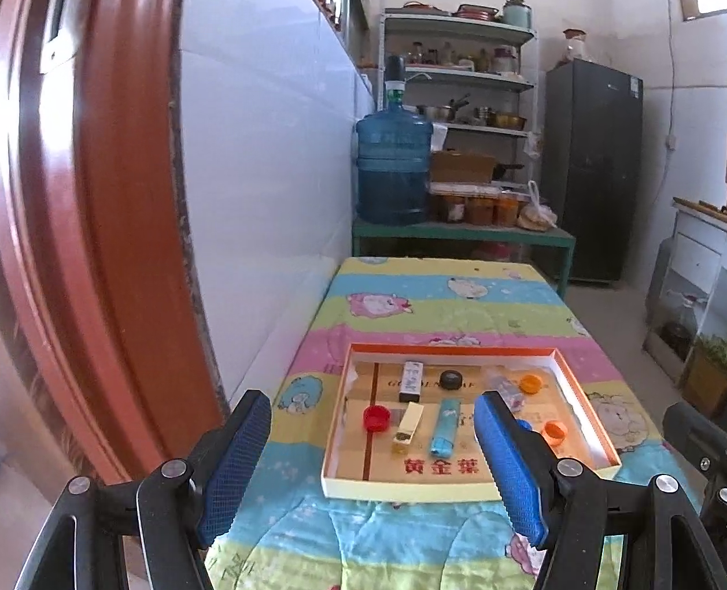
Q: Pick the nearer of the spot at pixel column 479, row 520 and the spot at pixel column 314, row 391.
A: Between the spot at pixel column 479, row 520 and the spot at pixel column 314, row 391, the lens is nearest to the spot at pixel column 479, row 520.
Q: Ranking the spot at pixel column 150, row 365 and the spot at pixel column 513, row 489 by distance from the camera, which comes out farther?
A: Between the spot at pixel column 513, row 489 and the spot at pixel column 150, row 365, the one that lies farther from the camera is the spot at pixel column 150, row 365.
Q: Which is farther from the spot the photo was taken from, the spot at pixel column 349, row 162 or the spot at pixel column 493, row 297?
A: Between the spot at pixel column 349, row 162 and the spot at pixel column 493, row 297, the one lying at greater depth is the spot at pixel column 349, row 162.
Q: Find the distance between the spot at pixel column 527, row 71 and the camera. Answer in centimeters.
A: The spot at pixel column 527, row 71 has a depth from the camera of 191 centimeters.
Q: The spot at pixel column 349, row 162 is how far from the spot at pixel column 513, row 489? Answer in centimeters.
A: The spot at pixel column 349, row 162 lies at a distance from the spot at pixel column 513, row 489 of about 109 centimeters.
Q: Measure how far the spot at pixel column 493, row 297 and the spot at pixel column 314, row 391 are from each other. Answer in centimeters.
A: Measured in 3D, the distance from the spot at pixel column 493, row 297 to the spot at pixel column 314, row 391 is 44 centimeters.
